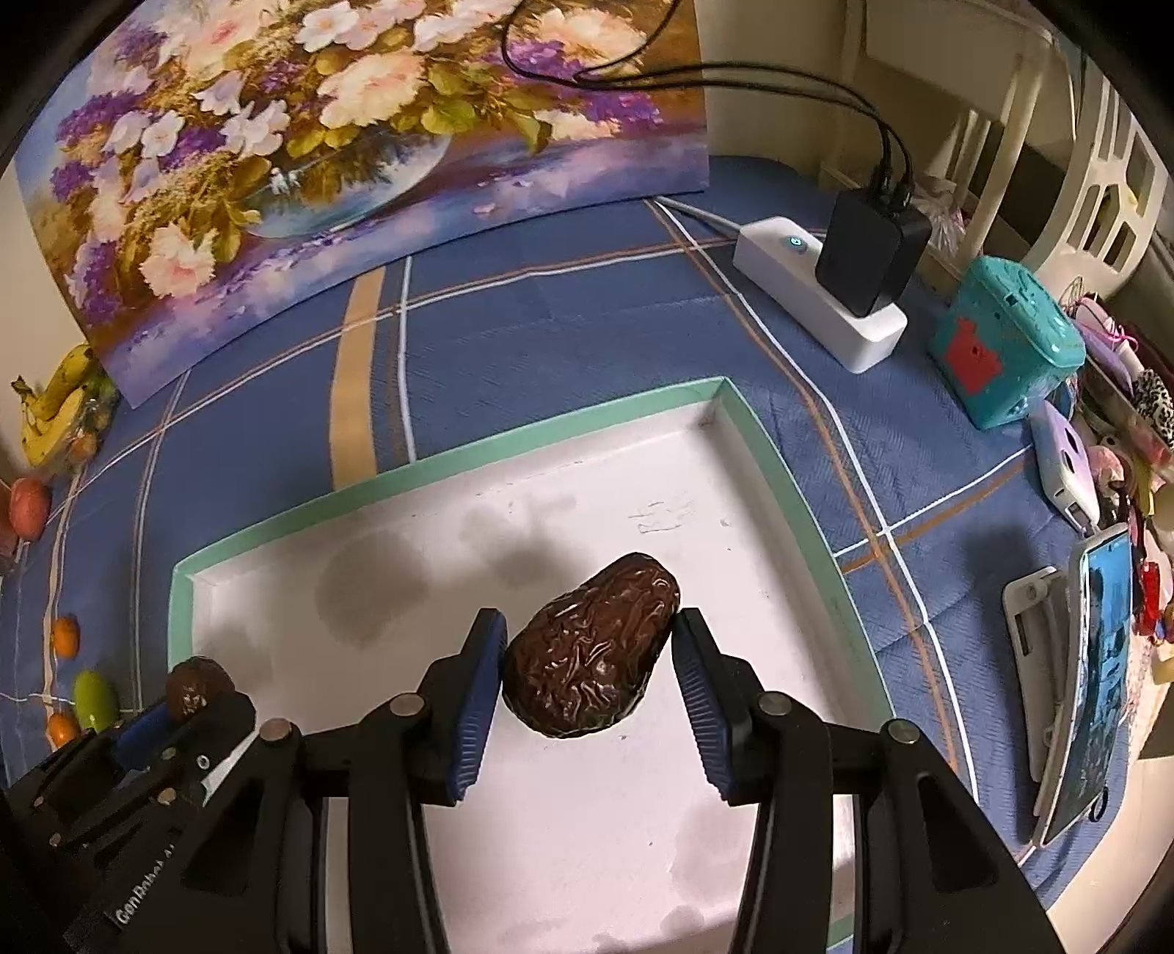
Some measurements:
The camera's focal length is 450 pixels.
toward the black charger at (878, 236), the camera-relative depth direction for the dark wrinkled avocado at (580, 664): farther
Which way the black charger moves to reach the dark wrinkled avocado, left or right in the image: left.
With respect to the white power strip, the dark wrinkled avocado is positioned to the left in the frame.
